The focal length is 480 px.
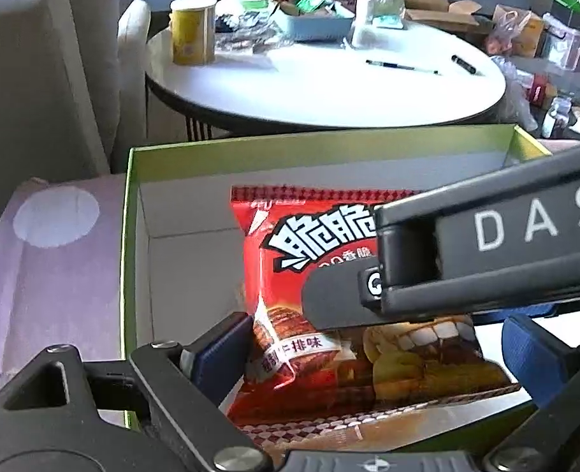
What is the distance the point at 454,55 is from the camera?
3.025 feet

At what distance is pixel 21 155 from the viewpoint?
43.1 cm

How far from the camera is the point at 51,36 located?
323mm

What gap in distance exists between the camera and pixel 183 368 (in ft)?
0.346

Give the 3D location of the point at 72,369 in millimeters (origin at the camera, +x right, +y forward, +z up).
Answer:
(-45, 89, -27)

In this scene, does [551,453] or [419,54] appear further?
[419,54]

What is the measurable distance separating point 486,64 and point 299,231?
95.2cm

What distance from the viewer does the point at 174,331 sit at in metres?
0.248

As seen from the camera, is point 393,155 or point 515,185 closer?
point 515,185

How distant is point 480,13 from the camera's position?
91.19 inches

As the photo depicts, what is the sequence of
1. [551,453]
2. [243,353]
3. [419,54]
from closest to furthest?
[551,453] → [243,353] → [419,54]

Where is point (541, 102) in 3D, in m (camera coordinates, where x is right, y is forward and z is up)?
(0.561, 0.947, 0.303)

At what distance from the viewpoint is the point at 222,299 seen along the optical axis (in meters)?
0.268

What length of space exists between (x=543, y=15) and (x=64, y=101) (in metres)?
2.872

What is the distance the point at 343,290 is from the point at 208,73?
0.749 meters

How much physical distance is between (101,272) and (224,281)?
0.261 ft

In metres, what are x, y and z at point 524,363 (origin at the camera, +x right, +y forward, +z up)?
(0.060, 0.112, -0.035)

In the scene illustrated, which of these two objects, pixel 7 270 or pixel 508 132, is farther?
pixel 508 132

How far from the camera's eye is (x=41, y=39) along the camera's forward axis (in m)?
0.319

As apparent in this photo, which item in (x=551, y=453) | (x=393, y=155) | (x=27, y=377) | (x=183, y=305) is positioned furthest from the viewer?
(x=393, y=155)

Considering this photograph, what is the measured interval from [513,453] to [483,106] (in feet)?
2.573

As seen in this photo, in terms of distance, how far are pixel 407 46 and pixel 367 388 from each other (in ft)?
3.216

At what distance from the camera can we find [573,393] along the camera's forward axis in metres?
0.072
